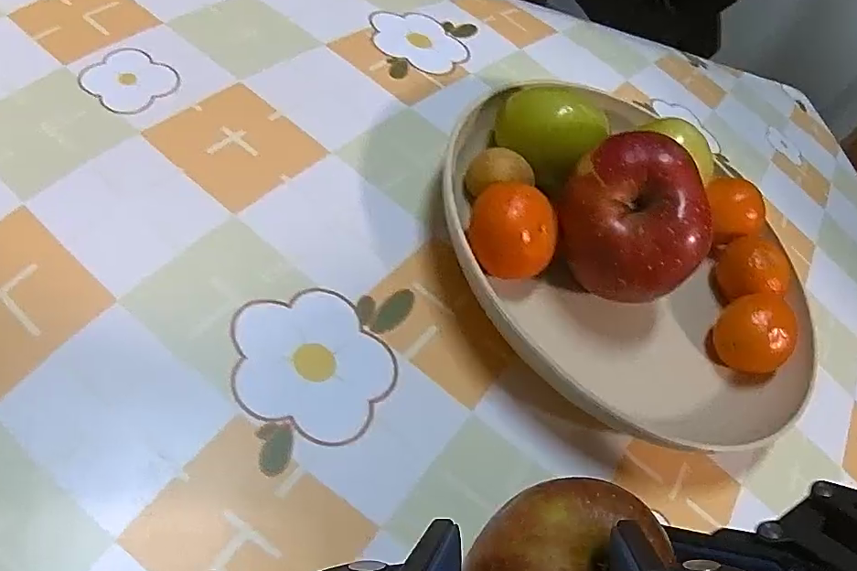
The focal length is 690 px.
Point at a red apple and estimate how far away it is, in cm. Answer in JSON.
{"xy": [634, 205], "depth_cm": 24.7}
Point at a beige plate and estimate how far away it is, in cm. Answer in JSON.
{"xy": [634, 366], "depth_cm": 27.8}
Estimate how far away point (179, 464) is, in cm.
17.6
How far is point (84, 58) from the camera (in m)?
0.216
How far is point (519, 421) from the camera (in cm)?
24.3
